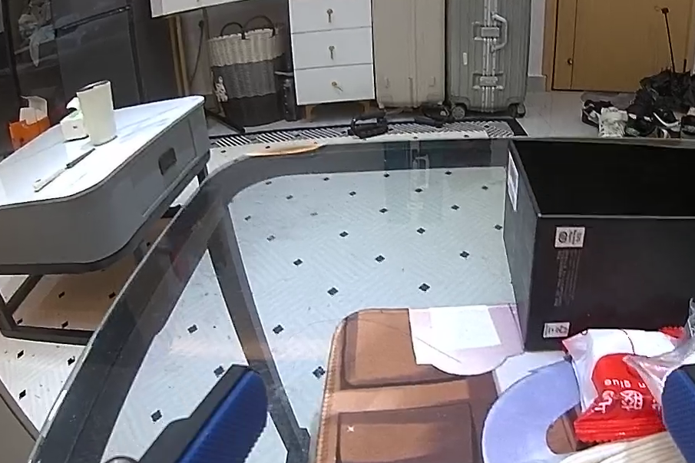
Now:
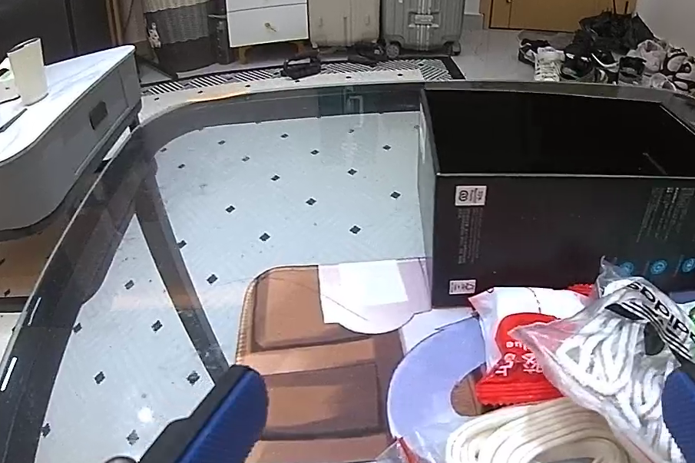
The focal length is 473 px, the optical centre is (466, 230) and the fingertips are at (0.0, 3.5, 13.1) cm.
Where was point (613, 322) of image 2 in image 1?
out of view
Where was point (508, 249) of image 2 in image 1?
[602, 291]
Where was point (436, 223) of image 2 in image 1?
[534, 265]
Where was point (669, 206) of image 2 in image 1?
out of view
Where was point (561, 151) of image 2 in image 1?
[643, 201]
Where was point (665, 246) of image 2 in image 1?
out of view
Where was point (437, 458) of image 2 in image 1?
out of view
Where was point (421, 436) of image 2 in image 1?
out of view
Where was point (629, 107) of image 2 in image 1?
out of view
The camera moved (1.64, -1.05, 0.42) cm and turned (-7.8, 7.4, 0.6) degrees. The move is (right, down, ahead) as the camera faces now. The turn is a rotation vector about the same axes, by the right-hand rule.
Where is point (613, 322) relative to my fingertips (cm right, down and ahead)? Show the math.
Match in image 1: out of view, so can't triangulate
Estimated depth ≈ 16.7 cm
Right of the camera ≈ 5.4 cm
Down from the camera ≈ 3.4 cm
Offset = (right, down, depth) − fingertips = (5.4, 3.4, 16.7) − (0.0, 3.5, 13.1) = (5.4, -0.1, 3.6) cm
If I closed now, would that point be between the fingertips? no
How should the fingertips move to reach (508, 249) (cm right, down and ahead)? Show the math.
Match in image 1: (602, 291)
Lens distortion: too large to triangulate
Estimated depth ≈ 22.4 cm
Right of the camera = (x − centre x) × depth / focal length = (508 − 466) × 22.4 / 473 = 2.0 cm
Down from the camera = (y − centre y) × depth / focal length = (249 − 230) × 22.4 / 473 = 0.9 cm
Offset = (right, down, depth) − fingertips = (2.0, 0.9, 22.4) − (0.0, 3.5, 13.1) = (2.0, -2.6, 9.3) cm
If I closed now, would that point be between the fingertips? no
